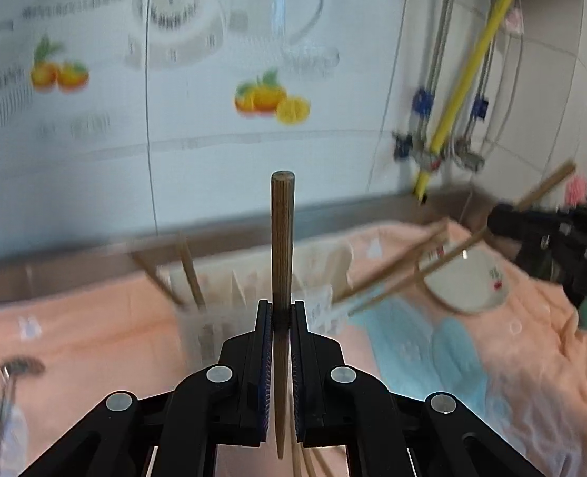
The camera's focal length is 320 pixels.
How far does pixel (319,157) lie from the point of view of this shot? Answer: Pixel (319,157) sits about 436 mm away.
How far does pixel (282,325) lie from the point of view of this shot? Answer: Pixel (282,325) sits about 125 mm away.
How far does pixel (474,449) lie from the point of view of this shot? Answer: Pixel (474,449) sits about 50 mm away.
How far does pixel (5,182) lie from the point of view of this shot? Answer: Pixel (5,182) sits about 249 mm away.
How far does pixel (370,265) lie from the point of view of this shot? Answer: Pixel (370,265) sits about 555 mm away.
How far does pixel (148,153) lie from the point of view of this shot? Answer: Pixel (148,153) sits about 324 mm away.
